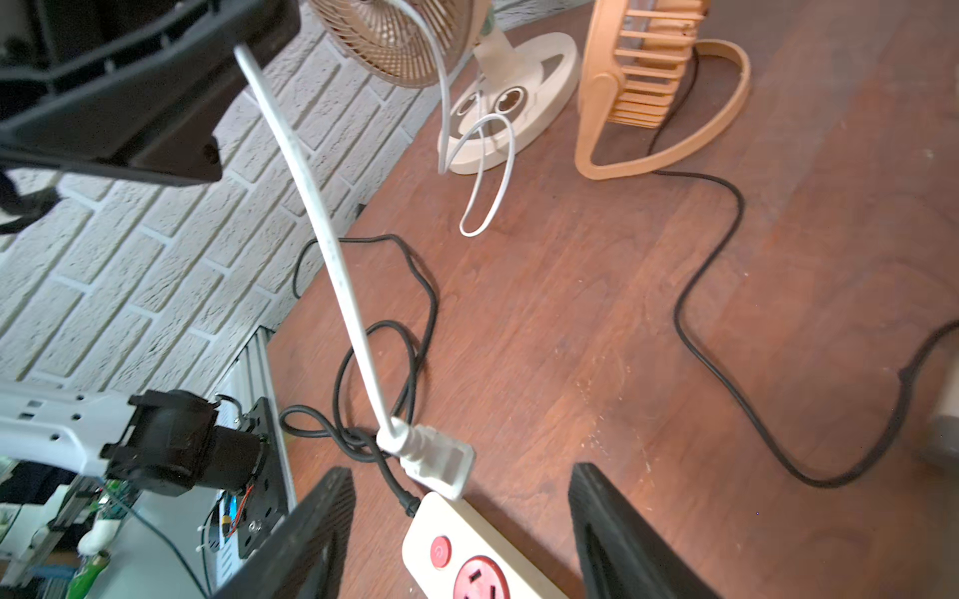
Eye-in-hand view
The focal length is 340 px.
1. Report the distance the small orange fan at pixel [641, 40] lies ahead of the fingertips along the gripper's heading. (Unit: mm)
I'd say 209 mm.
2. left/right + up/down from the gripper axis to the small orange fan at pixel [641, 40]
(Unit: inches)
You'd move 4.5 in to the right and 5.1 in up.
